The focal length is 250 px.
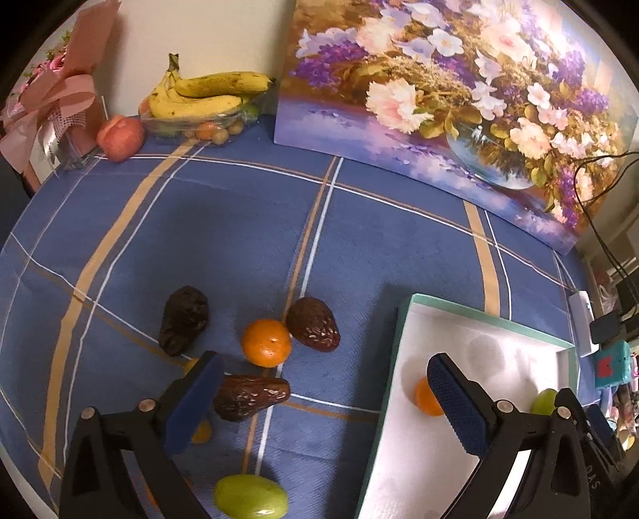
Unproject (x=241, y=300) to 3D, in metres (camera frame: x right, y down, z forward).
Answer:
(-0.067, 0.016, 0.195)

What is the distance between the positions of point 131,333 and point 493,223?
46.8cm

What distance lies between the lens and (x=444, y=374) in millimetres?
89

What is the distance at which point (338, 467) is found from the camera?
146 mm

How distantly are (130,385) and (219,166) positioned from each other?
0.263 m

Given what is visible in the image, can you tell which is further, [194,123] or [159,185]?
[194,123]

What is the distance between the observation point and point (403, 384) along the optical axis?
18.0 cm

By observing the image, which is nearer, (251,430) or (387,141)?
(251,430)

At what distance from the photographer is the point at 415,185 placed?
302 millimetres

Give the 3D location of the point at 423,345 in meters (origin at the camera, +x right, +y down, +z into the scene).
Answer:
(0.088, 0.057, 0.197)

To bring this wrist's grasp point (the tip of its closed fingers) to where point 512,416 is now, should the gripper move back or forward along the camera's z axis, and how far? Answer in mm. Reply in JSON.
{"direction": "back", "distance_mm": 76}

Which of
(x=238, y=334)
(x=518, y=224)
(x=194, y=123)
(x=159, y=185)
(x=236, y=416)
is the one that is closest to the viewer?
(x=236, y=416)

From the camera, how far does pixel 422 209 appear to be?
27.7 centimetres

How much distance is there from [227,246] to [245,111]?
8.45 inches

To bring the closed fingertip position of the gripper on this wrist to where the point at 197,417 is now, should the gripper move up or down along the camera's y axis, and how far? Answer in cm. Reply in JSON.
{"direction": "down", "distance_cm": 1.7}

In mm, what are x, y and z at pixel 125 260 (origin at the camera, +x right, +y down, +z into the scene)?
(-204, -21, 191)

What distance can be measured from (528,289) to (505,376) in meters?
0.141

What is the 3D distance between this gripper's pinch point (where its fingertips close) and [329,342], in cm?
4.4

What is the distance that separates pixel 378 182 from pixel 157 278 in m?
0.275

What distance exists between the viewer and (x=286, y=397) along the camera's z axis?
0.156 m

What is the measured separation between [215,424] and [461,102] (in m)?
0.421

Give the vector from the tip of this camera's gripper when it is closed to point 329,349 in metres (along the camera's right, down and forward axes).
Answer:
(0.005, 0.017, 0.047)

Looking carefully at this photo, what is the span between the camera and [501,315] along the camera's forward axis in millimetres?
221

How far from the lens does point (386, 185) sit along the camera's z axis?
0.289m

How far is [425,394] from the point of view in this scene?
15.9 cm

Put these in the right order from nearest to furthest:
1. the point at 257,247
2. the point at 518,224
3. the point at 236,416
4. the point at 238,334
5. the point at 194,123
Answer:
the point at 236,416 → the point at 238,334 → the point at 257,247 → the point at 194,123 → the point at 518,224

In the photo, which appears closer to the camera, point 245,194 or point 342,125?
point 245,194
